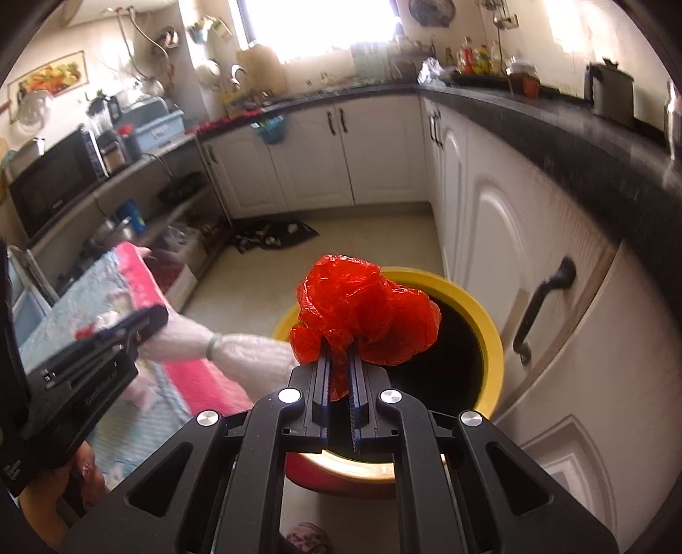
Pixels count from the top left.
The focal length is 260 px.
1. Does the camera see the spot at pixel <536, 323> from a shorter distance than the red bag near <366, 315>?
no
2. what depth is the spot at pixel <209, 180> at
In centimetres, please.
about 141.7 centimeters
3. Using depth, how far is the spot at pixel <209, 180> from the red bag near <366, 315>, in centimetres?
about 167.3 centimeters
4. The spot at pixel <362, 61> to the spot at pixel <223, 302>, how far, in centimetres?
about 165.6 centimeters
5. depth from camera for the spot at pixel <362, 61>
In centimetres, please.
about 121.9 centimeters
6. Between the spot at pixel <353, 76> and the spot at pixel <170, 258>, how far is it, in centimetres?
about 148.6 centimeters
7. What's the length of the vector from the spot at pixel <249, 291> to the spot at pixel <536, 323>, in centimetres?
about 119.0 centimeters
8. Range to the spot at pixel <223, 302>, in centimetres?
about 118.3 centimeters
